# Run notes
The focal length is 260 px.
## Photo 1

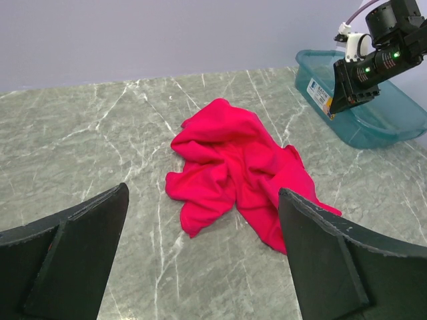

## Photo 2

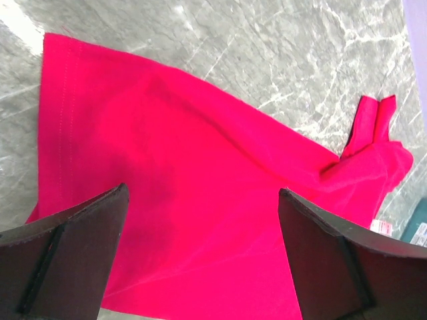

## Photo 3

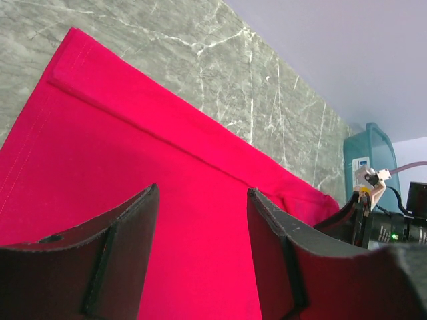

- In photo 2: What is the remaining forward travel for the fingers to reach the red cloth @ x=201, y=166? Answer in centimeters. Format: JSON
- {"result_cm": 8.3}
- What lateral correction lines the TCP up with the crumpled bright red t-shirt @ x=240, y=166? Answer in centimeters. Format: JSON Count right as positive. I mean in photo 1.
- {"right_cm": 5.3}
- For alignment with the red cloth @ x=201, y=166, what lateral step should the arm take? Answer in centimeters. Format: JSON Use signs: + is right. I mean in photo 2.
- {"right_cm": -0.7}
